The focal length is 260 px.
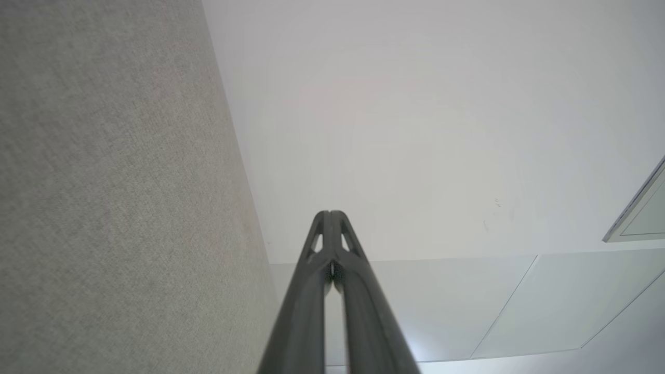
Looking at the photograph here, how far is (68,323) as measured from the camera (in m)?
0.14

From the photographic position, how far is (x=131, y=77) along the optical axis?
0.630ft

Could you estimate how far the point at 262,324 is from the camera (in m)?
0.47

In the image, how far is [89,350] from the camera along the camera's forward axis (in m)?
0.15

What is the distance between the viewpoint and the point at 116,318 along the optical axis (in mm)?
167

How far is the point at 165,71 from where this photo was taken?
0.23m
